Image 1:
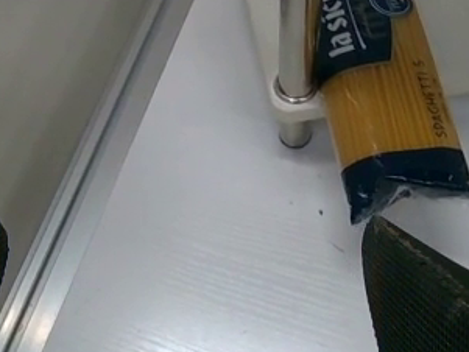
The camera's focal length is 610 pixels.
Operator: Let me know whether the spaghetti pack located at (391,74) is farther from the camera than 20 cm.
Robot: Yep.
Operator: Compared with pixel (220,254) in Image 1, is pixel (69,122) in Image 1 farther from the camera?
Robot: Yep.
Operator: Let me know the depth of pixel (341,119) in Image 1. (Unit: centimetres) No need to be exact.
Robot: 39
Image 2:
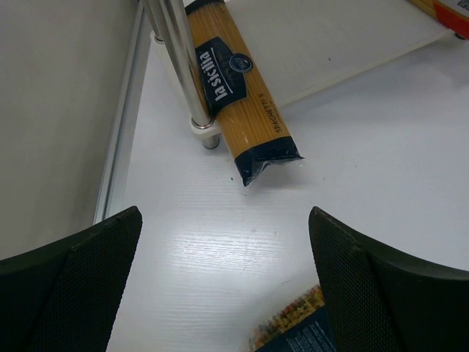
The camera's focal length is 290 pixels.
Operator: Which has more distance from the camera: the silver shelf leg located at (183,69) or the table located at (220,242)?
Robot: table
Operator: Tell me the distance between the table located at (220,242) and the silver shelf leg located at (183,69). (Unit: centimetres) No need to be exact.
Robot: 22
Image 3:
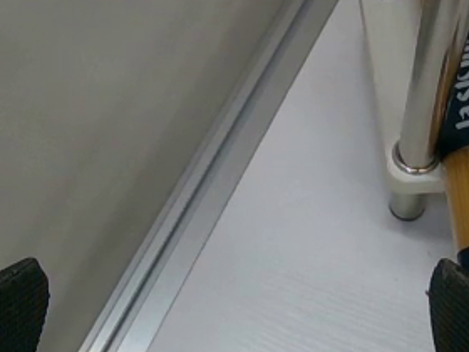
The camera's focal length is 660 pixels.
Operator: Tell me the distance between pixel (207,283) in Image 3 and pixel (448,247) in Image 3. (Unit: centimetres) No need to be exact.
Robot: 17
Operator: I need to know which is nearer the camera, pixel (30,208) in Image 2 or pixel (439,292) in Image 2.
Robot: pixel (439,292) in Image 2
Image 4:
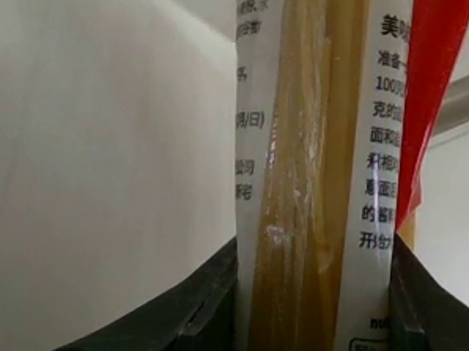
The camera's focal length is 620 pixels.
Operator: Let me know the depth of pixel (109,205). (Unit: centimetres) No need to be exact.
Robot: 20
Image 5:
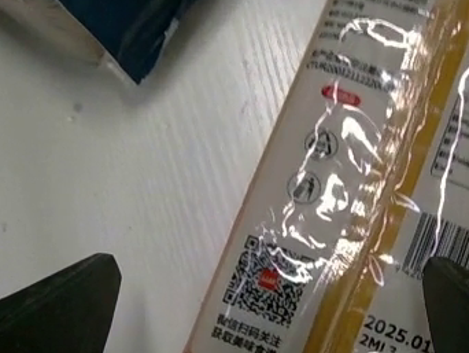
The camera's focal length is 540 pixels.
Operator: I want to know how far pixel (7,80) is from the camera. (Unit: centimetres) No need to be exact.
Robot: 22
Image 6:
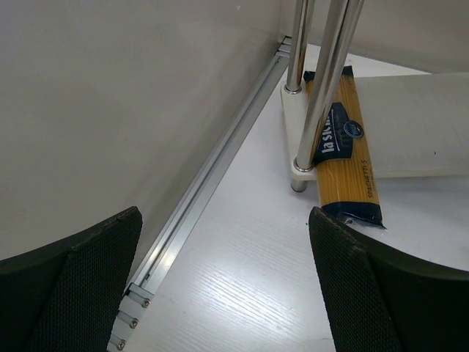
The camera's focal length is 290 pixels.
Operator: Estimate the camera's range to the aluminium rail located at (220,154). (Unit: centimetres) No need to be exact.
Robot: 53
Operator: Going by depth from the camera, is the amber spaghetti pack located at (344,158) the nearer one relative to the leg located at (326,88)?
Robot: Nope.
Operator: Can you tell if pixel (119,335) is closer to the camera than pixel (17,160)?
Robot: Nope.
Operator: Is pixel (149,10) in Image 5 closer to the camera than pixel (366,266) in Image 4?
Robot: Nope.
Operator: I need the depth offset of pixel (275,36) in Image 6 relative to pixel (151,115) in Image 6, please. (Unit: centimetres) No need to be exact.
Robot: 30
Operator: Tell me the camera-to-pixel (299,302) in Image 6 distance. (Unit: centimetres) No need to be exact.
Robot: 39
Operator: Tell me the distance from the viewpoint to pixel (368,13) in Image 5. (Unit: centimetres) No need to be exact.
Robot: 18
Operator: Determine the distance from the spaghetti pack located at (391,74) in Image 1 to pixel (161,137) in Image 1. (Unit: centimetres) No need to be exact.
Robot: 19
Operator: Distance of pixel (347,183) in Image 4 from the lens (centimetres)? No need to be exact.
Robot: 10
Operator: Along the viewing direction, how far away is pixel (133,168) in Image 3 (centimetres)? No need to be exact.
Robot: 49
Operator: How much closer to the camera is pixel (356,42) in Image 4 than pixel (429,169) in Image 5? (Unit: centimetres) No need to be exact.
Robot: 7
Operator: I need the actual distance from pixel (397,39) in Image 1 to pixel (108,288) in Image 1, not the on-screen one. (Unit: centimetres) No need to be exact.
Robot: 26
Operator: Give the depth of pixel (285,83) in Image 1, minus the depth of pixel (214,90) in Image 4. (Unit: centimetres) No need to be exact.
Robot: 15
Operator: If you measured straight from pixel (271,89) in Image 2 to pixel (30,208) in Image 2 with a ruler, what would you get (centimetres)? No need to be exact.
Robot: 33
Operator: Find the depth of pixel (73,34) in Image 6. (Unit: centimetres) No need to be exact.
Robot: 24
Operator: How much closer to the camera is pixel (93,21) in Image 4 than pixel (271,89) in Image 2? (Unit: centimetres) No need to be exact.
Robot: 16
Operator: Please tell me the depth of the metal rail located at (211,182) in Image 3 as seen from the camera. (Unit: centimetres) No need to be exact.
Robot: 51
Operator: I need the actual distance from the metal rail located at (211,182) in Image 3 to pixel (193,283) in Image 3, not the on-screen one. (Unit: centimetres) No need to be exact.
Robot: 9
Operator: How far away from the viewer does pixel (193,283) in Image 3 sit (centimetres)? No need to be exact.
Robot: 46
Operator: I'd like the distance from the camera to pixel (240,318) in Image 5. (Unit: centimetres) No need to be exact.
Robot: 16
